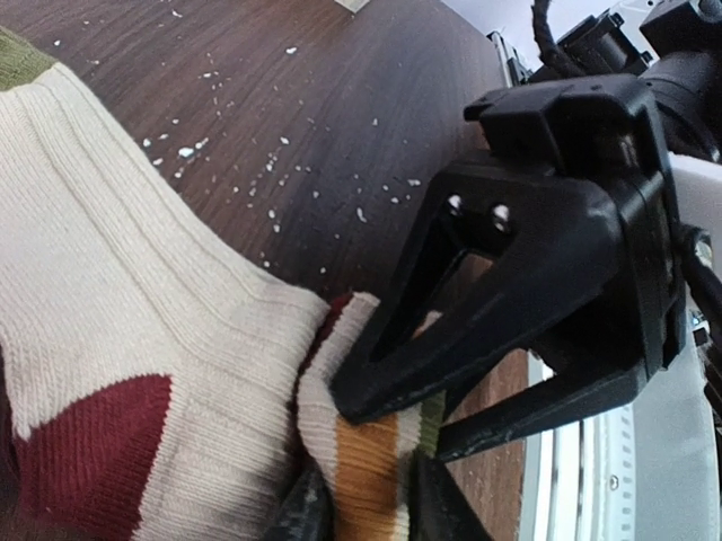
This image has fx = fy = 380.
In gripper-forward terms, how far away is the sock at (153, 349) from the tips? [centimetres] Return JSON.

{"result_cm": 0.6}

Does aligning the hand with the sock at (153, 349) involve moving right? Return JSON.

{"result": false}

